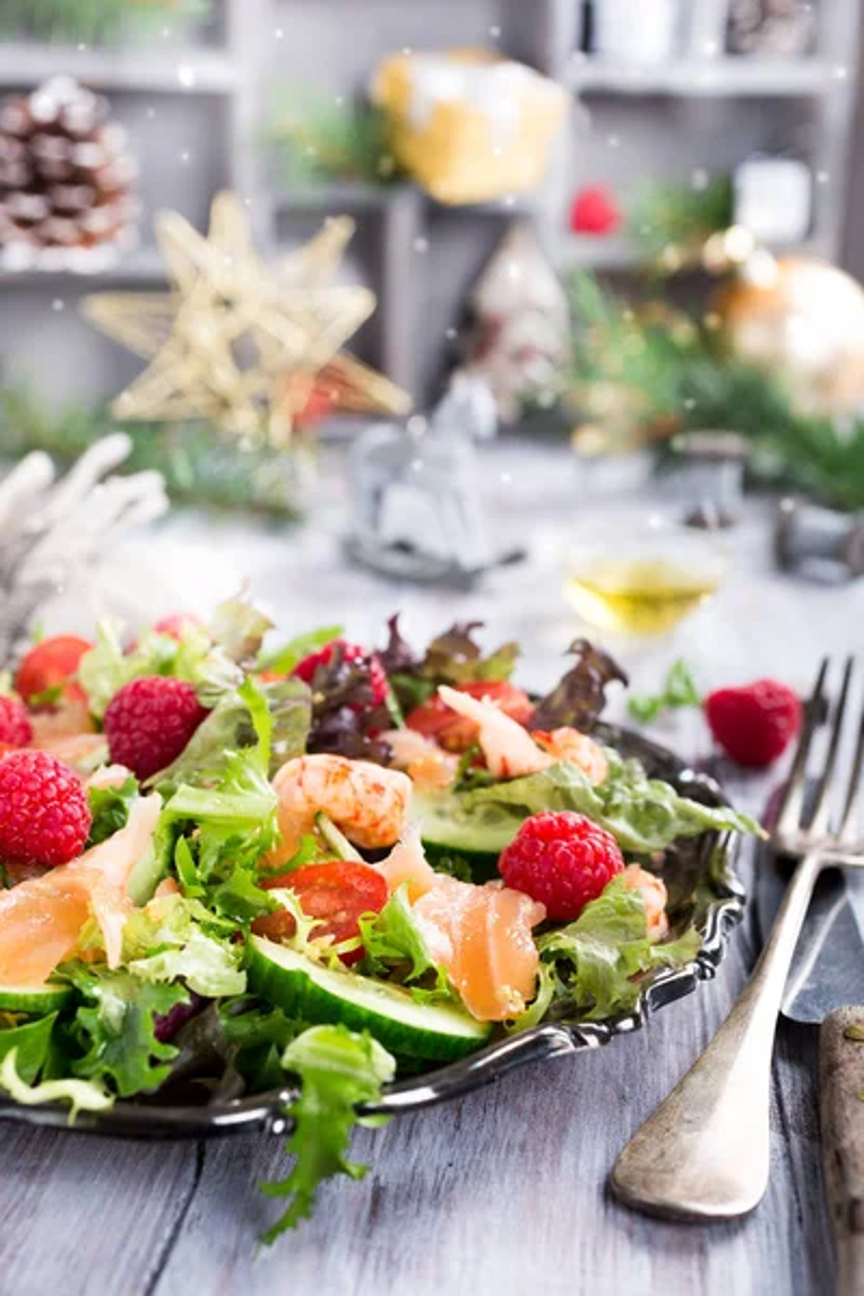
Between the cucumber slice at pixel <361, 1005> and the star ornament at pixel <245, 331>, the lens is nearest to the cucumber slice.
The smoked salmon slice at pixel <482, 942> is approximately 28 millimeters in width.
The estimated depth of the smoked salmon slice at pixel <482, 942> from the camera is 413 millimeters.
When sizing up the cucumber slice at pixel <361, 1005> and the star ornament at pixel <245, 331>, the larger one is the star ornament.
